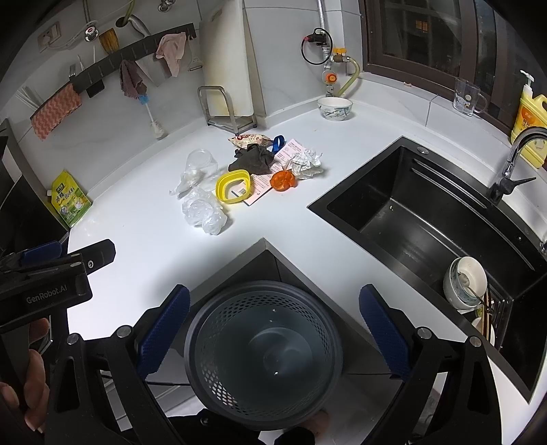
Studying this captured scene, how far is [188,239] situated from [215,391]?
286 millimetres

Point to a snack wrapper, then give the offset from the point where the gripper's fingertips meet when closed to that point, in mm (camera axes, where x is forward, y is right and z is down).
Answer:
(250, 139), offset (387, -66, -288)

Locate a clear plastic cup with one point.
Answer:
(202, 161)

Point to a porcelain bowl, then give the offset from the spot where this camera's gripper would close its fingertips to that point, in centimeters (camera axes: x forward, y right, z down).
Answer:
(335, 108), offset (39.7, 17.9, -40.8)

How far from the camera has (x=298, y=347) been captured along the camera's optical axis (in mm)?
504

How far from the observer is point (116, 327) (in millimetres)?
264

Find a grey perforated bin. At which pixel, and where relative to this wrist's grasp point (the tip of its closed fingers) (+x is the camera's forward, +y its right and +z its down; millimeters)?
(263,356), offset (370, -31, 294)

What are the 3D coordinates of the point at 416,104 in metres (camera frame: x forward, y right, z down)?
(0.438, 0.429, -0.392)

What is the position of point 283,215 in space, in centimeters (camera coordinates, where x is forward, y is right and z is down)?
(36.5, 1.6, -3.3)

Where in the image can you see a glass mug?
[467, 98]

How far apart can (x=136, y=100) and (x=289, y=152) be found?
1.800 ft

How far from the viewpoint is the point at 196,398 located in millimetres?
765

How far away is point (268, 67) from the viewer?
1.526 feet

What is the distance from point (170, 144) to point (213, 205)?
1.603 feet

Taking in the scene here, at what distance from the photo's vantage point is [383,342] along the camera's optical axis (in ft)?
0.256

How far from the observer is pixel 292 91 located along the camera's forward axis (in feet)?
1.866

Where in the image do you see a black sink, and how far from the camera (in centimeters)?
(421, 212), 53.7 centimeters

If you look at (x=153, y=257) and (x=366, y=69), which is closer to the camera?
(x=153, y=257)

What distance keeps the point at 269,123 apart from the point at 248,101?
12.9 centimetres

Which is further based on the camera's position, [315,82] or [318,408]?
[315,82]

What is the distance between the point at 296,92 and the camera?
584 millimetres

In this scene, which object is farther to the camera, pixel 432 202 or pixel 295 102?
pixel 295 102

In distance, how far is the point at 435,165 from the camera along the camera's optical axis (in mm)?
418
